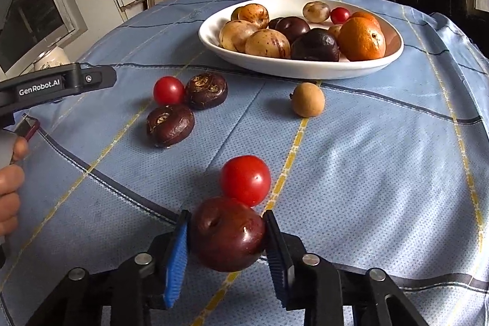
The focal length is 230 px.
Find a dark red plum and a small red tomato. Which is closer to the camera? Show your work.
Dark red plum: at (226, 234), depth ~ 9.8 cm
Small red tomato: at (168, 90), depth ~ 19.4 cm
Compare the depths: 9.8 < 19.4
Closer: dark red plum
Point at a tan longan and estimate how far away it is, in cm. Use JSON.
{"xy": [307, 100], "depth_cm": 16.1}
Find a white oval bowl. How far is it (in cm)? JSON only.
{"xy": [219, 49], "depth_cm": 19.9}
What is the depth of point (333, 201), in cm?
13.1
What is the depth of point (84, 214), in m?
0.16
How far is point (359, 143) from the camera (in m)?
0.15
